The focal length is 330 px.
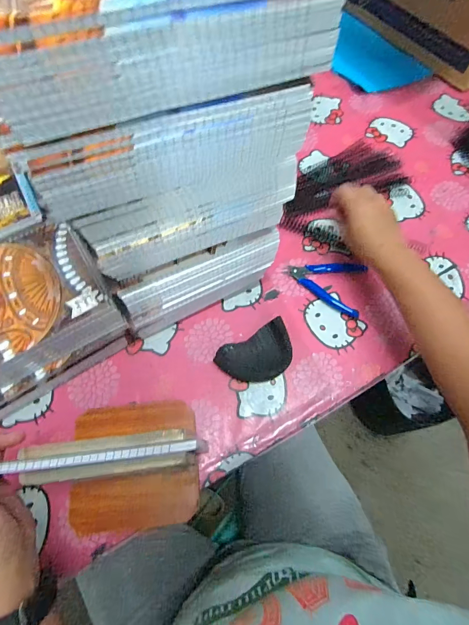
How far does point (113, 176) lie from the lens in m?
0.23

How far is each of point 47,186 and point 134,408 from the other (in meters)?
0.29

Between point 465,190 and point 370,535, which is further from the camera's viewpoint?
point 465,190

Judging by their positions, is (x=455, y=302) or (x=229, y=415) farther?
(x=229, y=415)

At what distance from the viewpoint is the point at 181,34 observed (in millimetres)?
173

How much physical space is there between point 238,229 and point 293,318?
168mm

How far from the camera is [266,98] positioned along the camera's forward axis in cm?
22.1

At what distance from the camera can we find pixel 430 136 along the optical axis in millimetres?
616

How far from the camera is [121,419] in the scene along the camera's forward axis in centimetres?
42.0

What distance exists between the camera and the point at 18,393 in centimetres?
38.5

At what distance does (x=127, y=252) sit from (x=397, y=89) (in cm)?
69.4

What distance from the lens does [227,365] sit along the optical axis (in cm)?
44.3

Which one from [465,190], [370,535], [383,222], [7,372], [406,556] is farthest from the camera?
[406,556]

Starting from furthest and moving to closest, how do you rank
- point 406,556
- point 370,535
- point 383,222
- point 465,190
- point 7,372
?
point 406,556 > point 465,190 > point 370,535 > point 383,222 > point 7,372

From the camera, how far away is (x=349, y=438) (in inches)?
48.47

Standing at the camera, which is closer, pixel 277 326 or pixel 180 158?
pixel 180 158

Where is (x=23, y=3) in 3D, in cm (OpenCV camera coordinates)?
(-10.3, -15.0, 16.1)

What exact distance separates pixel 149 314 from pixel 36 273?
0.13 meters

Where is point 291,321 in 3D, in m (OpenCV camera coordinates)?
(0.081, 0.013, 0.473)

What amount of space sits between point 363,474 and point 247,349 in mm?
998

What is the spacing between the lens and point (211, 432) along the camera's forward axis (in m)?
0.42

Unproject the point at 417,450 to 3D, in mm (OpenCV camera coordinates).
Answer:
(583, 438, 1054)

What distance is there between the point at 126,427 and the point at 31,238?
257mm
